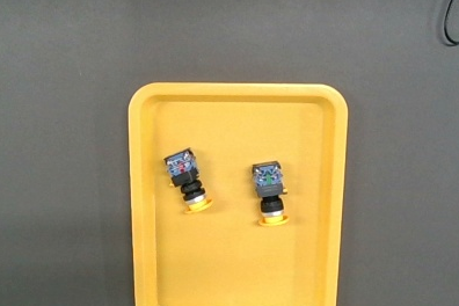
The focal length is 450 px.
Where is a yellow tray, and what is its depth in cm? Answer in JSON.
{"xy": [217, 272], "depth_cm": 61.2}
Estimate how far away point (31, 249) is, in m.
0.614
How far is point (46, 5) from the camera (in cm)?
54.9
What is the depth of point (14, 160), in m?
0.589
